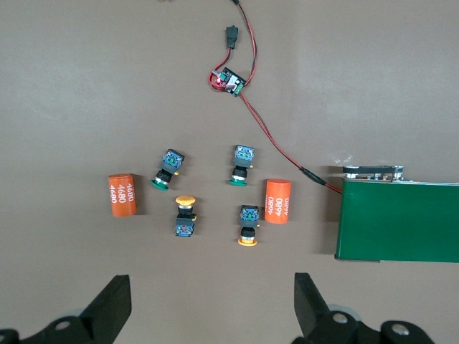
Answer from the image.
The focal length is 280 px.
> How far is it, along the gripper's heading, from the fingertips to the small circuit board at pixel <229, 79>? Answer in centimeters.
38.0
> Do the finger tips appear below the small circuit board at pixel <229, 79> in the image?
yes
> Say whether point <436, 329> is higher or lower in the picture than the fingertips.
lower
